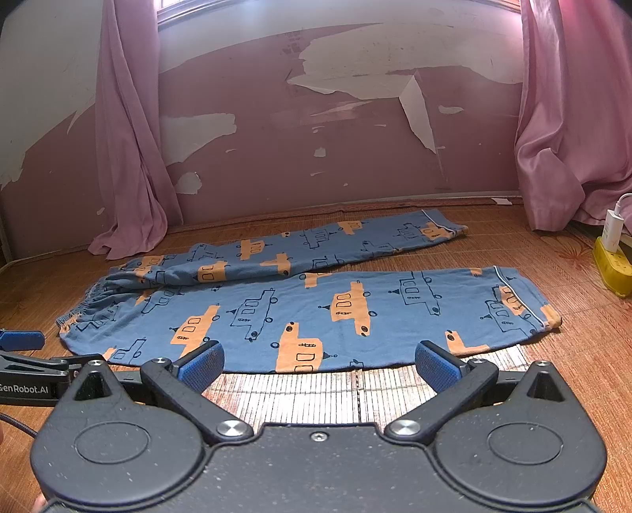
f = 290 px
how far away is the surface at [491, 493] from the surface at [254, 311]
A: 508mm B: 327mm C: 790mm D: 1228mm
B
what is distance of the surface at [491, 493] to the camera
A: 33mm B: 17mm
A
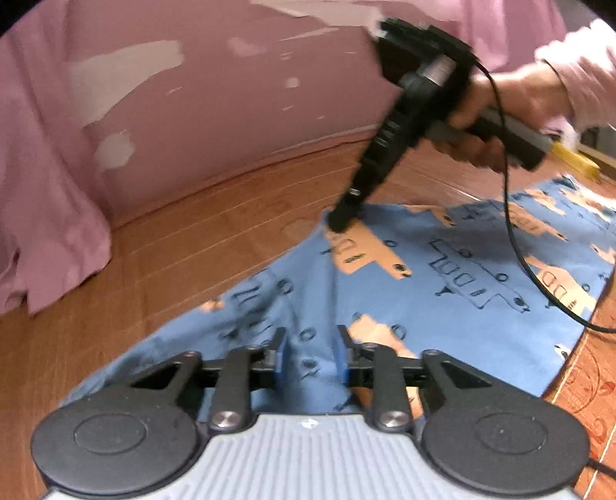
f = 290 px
how far away is the surface at [301, 130] from the surface at [466, 311]
A: 166mm B: 489mm C: 285mm
B
what is distance of the surface at [466, 311] to the camera
A: 170mm B: 78mm C: 368mm
A
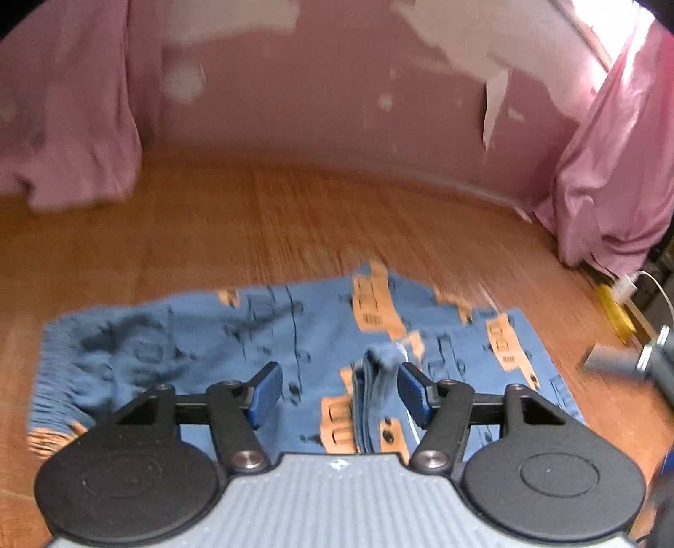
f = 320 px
how far away is the surface at [282, 58] from the surface at [334, 292]
A: 440mm B: 275mm C: 172mm
A
what is distance of the surface at [290, 207] to the camera
A: 70mm B: 380mm C: 217mm D: 123mm
B
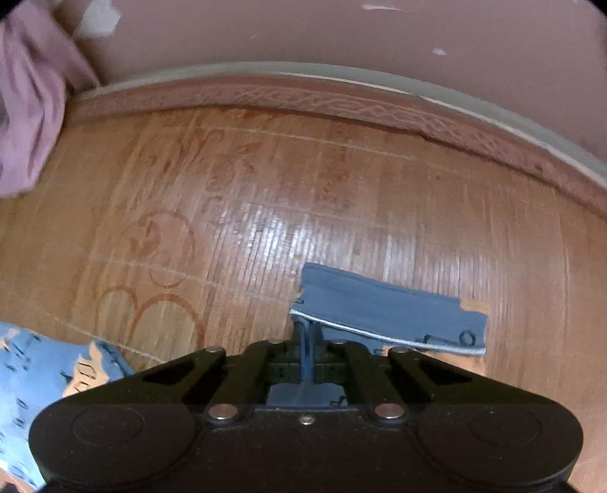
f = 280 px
how far away is the surface at [543, 180] from the surface at [403, 126]
A: 257mm B: 168mm
B
what is distance of the surface at [543, 180] to the camera
A: 123mm B: 73mm C: 210mm
C
